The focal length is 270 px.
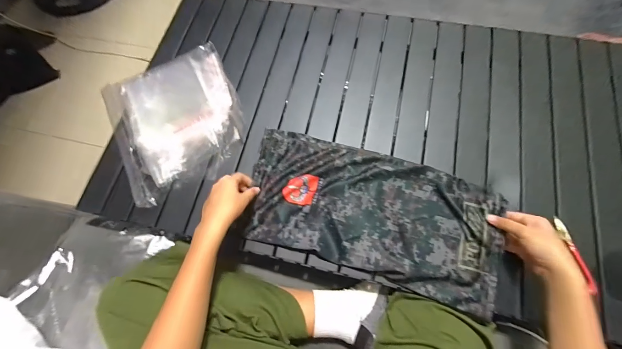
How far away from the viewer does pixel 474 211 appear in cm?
47.3

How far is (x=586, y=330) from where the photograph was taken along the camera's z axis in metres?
0.327

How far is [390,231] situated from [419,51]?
0.414m

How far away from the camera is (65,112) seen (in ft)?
4.357

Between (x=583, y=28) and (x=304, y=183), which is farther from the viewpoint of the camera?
(x=583, y=28)

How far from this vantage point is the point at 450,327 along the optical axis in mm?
415

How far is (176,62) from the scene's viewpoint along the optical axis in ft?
2.047

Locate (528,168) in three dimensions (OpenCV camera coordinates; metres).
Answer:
(0.401, -0.011, 0.500)

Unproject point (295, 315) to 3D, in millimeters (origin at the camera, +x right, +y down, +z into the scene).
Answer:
(-26, 232, 446)

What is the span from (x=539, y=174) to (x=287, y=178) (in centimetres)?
46.4

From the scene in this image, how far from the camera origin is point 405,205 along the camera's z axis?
0.493m

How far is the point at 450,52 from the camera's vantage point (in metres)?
0.601

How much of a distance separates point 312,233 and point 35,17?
186.7 cm

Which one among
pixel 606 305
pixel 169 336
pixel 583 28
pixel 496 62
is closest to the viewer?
pixel 169 336

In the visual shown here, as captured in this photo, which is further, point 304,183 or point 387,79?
point 387,79

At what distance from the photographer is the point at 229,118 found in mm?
560

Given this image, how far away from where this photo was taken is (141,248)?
0.500m

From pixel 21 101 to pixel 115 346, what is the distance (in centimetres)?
153.3

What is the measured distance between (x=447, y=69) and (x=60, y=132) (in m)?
1.694

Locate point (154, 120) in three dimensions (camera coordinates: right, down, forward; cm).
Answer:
(-32.0, -11.1, 55.3)

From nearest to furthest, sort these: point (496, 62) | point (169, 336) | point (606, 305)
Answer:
point (169, 336) → point (606, 305) → point (496, 62)

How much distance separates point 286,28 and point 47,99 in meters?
1.368

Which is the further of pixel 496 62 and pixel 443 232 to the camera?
pixel 496 62
